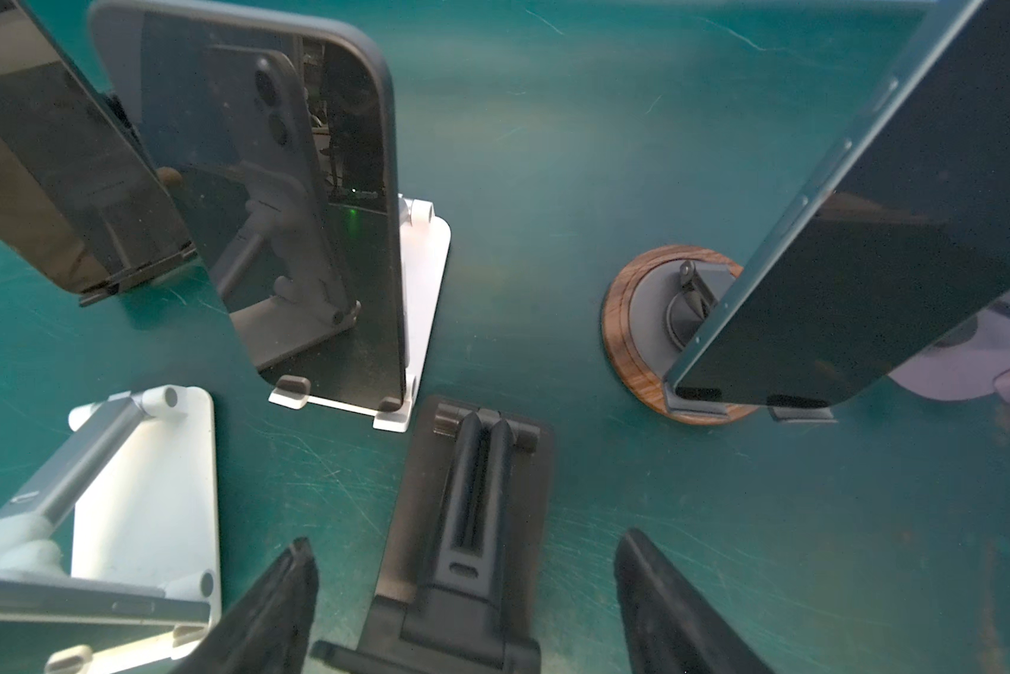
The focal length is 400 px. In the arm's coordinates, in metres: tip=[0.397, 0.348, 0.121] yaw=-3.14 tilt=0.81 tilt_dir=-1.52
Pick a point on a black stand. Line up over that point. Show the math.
Black stand: at (448, 645)
Spot straight below the gripper: (458, 537)
Offset right in the image ≈ -0.002 m
Offset up in the image ≈ -0.022 m
Image right, in the arm's axes = (cos(yaw), sin(yaw)) = (cos(-3.14), sin(-3.14)) = (-1.000, -0.002)
Image up, in the arm's axes = (-sin(yaw), cos(yaw)) = (0.002, -1.000)
Move = offset right × image right + offset up × image up = -0.002 × (-1.000, -0.002) + (-0.022) × (0.002, -1.000) = (0.002, 0.022) m
New position = tip + move = (0.397, 0.348) + (0.002, 0.022) = (0.399, 0.370) m
Distance to move = √(0.002² + 0.022²) = 0.022 m
Lined up to begin with (within 0.02 m)? 0.022 ≥ 0.02, so no
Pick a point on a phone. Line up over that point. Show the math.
Phone: at (254, 95)
Spot straight below the gripper: (458, 537)
Offset right in the image ≈ -0.045 m
Offset up in the image ≈ 0.096 m
Image right, in the arm's axes = (cos(yaw), sin(yaw)) = (cos(-3.14), sin(-3.14)) = (-1.000, -0.002)
Image up, in the arm's axes = (-sin(yaw), cos(yaw)) = (0.002, -1.000)
Move = offset right × image right + offset up × image up = -0.045 × (-1.000, -0.002) + 0.096 × (0.002, -1.000) = (0.045, -0.096) m
New position = tip + move = (0.397, 0.348) + (0.045, -0.096) = (0.442, 0.252) m
Distance to move = √(0.045² + (-0.096)²) = 0.106 m
Lined up to begin with (within 0.02 m)? 0.106 ≥ 0.02, so no
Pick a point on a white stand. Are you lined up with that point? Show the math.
White stand: at (424, 231)
Spot straight below the gripper: (458, 537)
Offset right in the image ≈ -0.020 m
Offset up in the image ≈ 0.141 m
Image right, in the arm's axes = (cos(yaw), sin(yaw)) = (cos(-3.14), sin(-3.14)) = (-1.000, -0.002)
Image up, in the arm's axes = (-sin(yaw), cos(yaw)) = (0.002, -1.000)
Move = offset right × image right + offset up × image up = -0.020 × (-1.000, -0.002) + 0.141 × (0.002, -1.000) = (0.020, -0.141) m
New position = tip + move = (0.397, 0.348) + (0.020, -0.141) = (0.417, 0.207) m
Distance to move = √(0.020² + (-0.141)²) = 0.142 m
Lined up (within 0.02 m)? 0.142 ≥ 0.02, so no
